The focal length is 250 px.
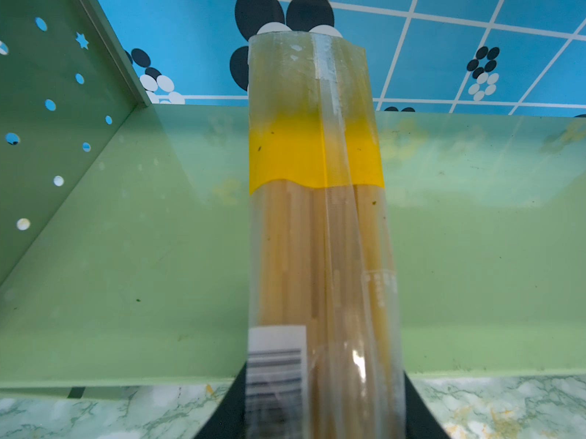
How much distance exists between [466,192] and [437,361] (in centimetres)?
11.0

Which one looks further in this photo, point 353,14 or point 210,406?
point 353,14

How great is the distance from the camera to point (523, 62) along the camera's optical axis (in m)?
0.275

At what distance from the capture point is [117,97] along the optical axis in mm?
210

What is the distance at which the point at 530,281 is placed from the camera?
125 millimetres

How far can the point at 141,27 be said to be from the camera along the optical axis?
0.952 feet

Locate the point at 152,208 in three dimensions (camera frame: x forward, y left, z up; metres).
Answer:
(0.167, 0.087, 0.008)

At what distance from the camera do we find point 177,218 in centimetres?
16.1

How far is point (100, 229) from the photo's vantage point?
160mm

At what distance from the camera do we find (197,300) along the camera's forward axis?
0.133m

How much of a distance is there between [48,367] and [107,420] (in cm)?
13.4

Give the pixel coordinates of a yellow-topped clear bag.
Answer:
[319,227]

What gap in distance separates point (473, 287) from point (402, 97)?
28.6 centimetres

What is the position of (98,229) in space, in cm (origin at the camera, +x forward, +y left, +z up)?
(16.0, 11.3, -0.5)

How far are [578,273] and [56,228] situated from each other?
0.995ft

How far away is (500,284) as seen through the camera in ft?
0.413

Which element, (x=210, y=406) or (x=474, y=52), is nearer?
(x=210, y=406)

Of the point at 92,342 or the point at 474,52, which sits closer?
the point at 92,342
